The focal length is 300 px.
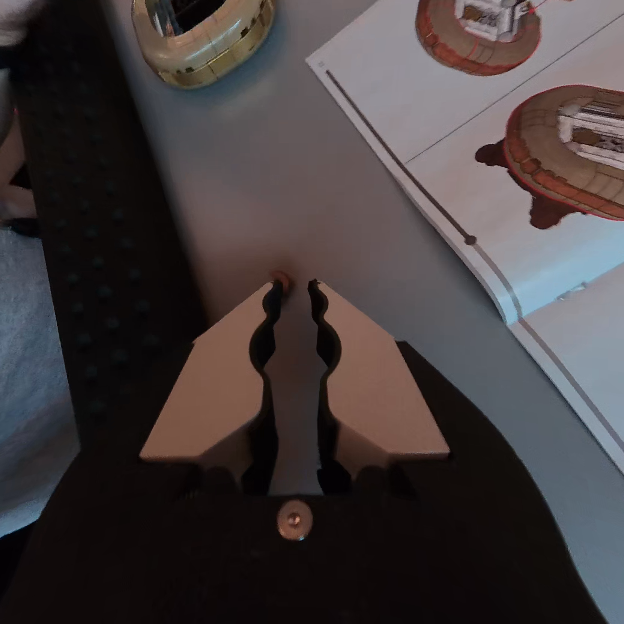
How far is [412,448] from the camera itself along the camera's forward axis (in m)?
0.066

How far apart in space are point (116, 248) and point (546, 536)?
221mm

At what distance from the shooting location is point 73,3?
224mm

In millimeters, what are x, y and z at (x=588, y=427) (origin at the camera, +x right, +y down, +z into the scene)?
(114, 48, 130)

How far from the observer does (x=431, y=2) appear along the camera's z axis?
0.171 metres

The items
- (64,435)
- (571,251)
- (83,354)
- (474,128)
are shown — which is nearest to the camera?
(571,251)

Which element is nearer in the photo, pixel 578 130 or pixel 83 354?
pixel 578 130

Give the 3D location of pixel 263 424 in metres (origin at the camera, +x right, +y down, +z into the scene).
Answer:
(-0.012, 0.027, 0.072)

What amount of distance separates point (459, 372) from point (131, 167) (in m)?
0.229

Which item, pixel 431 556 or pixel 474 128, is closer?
pixel 431 556

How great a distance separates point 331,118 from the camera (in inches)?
7.04

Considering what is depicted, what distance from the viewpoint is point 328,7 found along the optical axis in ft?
0.620

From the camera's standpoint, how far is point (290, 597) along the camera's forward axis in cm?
4.2

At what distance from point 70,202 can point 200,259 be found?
0.332 ft

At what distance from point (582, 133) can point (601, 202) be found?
35 millimetres

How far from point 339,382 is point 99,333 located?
16.7cm

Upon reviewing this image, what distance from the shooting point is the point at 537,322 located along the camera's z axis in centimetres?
13.9

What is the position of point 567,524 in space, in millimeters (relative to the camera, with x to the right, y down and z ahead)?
(103, 87, 128)

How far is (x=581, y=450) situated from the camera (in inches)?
5.13

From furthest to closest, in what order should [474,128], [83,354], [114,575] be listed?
[83,354] → [474,128] → [114,575]

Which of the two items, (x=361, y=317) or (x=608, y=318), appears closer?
(x=361, y=317)

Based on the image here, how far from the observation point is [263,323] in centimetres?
10.3

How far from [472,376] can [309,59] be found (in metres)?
0.207
